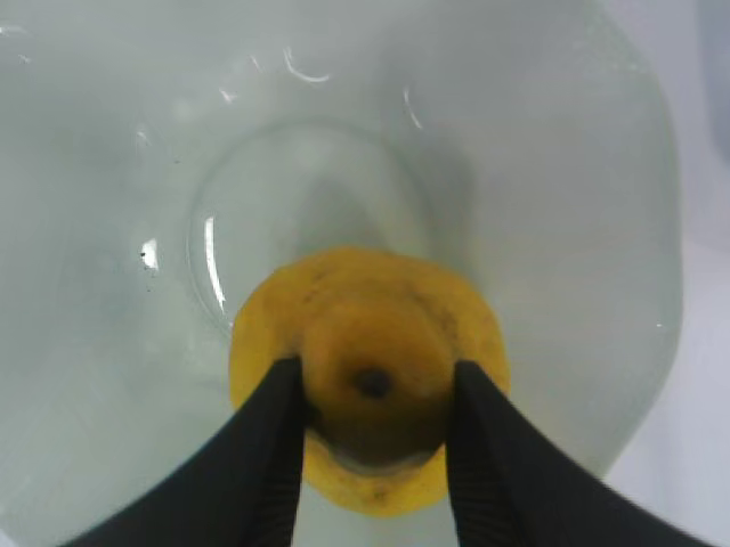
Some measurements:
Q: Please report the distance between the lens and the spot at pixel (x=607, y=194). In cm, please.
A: 19.7
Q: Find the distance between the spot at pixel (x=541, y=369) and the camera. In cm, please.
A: 21.9
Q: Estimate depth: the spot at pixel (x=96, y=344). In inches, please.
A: 6.9
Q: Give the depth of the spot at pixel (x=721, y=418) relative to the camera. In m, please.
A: 0.230
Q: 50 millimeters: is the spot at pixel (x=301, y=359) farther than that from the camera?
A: yep
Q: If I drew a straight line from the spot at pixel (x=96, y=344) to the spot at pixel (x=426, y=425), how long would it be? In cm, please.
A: 11.9
